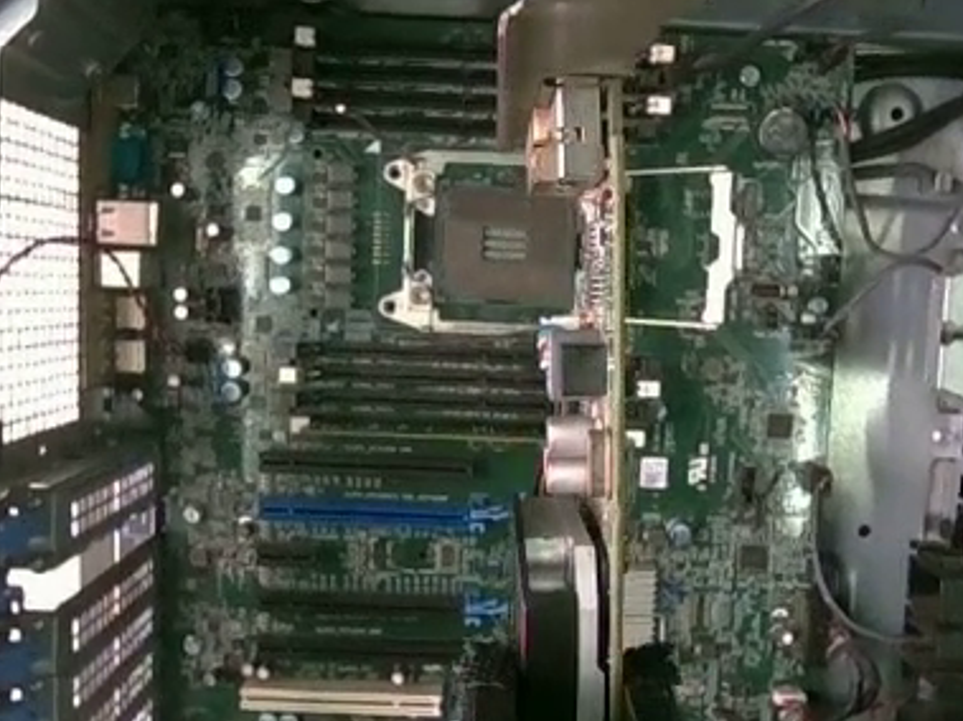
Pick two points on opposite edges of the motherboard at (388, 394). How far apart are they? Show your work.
Real span ≈ 30.1 cm
Edges: (120, 376), (825, 425)
Apparent span = √((825 - 120)² + (425 - 376)²) = 707 px
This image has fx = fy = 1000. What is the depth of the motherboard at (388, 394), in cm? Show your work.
Depth = focal length × real span / apparent span = 1000 × 30.1 / 707 = 42.6 cm
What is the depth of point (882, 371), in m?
0.443
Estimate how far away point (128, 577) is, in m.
0.393
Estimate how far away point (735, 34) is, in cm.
41.1
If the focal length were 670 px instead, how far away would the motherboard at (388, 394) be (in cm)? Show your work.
Depth = focal length × real span / apparent span = 670 × 30.1 / 707 = 28.5 cm
